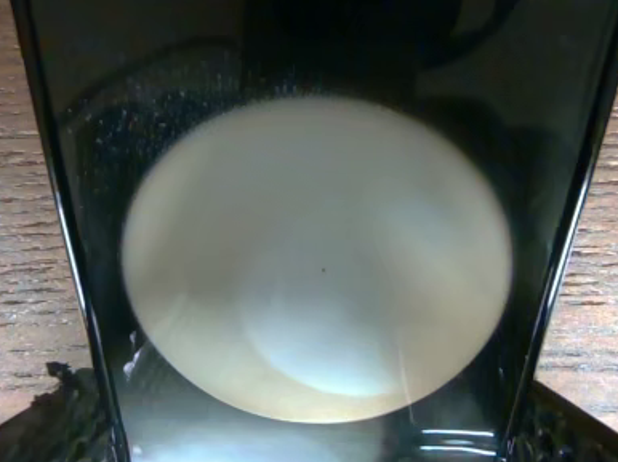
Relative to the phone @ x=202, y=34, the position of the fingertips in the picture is lower.
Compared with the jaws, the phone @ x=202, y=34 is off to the left.
